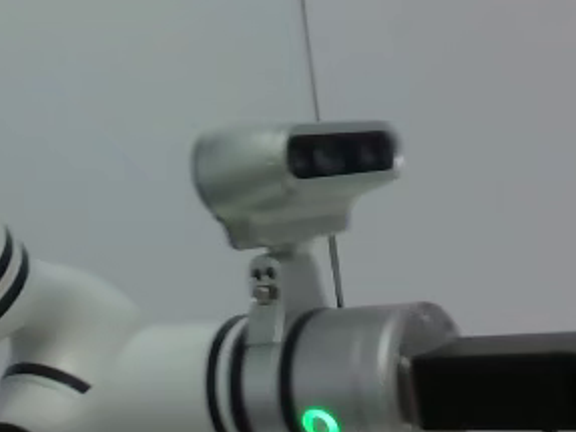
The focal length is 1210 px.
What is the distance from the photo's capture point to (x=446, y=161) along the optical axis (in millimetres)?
831

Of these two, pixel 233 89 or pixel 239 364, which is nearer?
pixel 239 364

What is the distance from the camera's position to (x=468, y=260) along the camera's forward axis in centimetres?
83.6

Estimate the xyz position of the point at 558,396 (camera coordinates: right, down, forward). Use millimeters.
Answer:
(92, 62, 436)

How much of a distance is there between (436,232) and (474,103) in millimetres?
90

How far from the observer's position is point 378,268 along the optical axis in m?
0.83

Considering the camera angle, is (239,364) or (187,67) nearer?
(239,364)

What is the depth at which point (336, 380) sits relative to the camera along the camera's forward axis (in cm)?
47.0

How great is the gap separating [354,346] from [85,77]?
392mm

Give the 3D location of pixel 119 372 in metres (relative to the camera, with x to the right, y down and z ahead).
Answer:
(-0.072, 0.068, 0.523)

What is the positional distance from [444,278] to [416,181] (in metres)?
0.07

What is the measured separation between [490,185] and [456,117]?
51mm

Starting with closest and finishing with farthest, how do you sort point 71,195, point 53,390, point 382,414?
1. point 382,414
2. point 53,390
3. point 71,195

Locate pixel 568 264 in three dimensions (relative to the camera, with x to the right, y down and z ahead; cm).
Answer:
(18.6, 3.1, 84.3)

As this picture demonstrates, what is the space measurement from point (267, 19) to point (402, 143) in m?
0.12

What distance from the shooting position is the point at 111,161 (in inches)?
31.68

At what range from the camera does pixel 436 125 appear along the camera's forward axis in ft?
2.72

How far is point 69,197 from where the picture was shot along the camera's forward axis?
802 mm

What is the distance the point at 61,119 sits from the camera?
0.80 metres

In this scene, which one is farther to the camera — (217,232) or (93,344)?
(217,232)

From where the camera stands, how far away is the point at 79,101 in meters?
0.80

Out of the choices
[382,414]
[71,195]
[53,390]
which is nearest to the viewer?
[382,414]

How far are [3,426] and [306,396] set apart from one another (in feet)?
0.46
